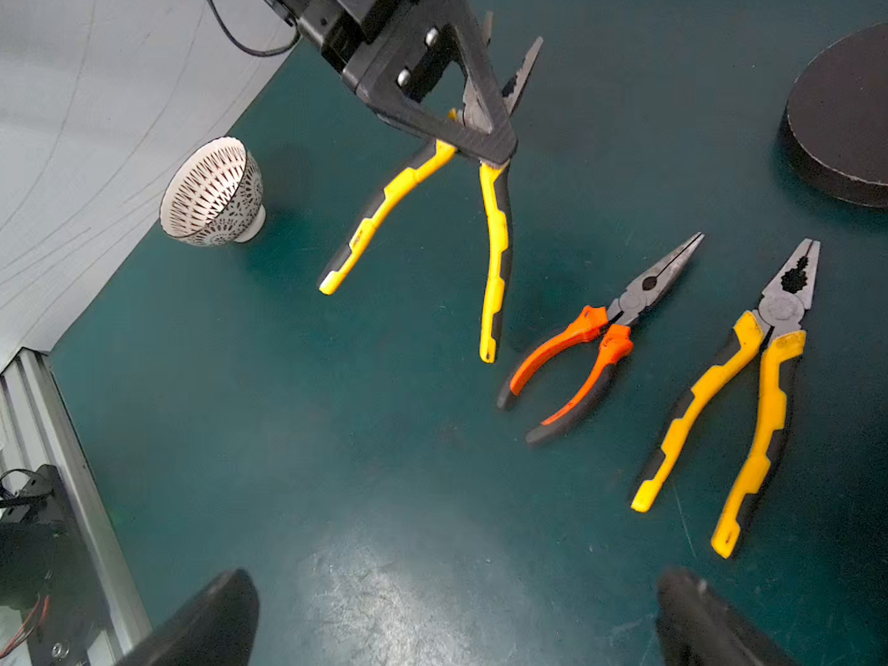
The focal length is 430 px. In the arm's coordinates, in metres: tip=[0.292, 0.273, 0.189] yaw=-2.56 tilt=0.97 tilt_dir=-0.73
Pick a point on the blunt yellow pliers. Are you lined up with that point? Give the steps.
Blunt yellow pliers: pixel (768, 325)
Going straight down, the gripper lands at: (562, 596)
Error right in the image ≈ 0.130 m
Error up in the image ≈ 0.129 m
Image right, in the arm's axes = (cos(yaw), sin(yaw)) = (cos(-2.56), sin(-2.56)) = (-0.836, -0.549)
Image up, in the arm's axes = (-sin(yaw), cos(yaw)) = (0.549, -0.836)
Move = error right × image right + error up × image up = 0.130 × (-0.836, -0.549) + 0.129 × (0.549, -0.836) = (-0.038, -0.179) m
Target = tip + move = (0.292, 0.273) + (-0.038, -0.179) = (0.254, 0.094) m
Length of the move = √((-0.038)² + (-0.179)²) = 0.183 m
Lined up (within 0.02 m)? 0.183 ≥ 0.02, so no
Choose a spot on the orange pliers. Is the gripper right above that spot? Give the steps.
Orange pliers: pixel (649, 285)
Going straight down, the gripper lands at: (562, 596)
Error right in the image ≈ 0.077 m
Error up in the image ≈ 0.171 m
Image right, in the arm's axes = (cos(yaw), sin(yaw)) = (cos(-2.56), sin(-2.56)) = (-0.836, -0.549)
Image up, in the arm's axes = (-sin(yaw), cos(yaw)) = (0.549, -0.836)
Move = error right × image right + error up × image up = 0.077 × (-0.836, -0.549) + 0.171 × (0.549, -0.836) = (0.030, -0.185) m
Target = tip + move = (0.292, 0.273) + (0.030, -0.185) = (0.322, 0.088) m
Length of the move = √(0.030² + (-0.185)²) = 0.187 m
Lined up (within 0.02 m)? 0.187 ≥ 0.02, so no
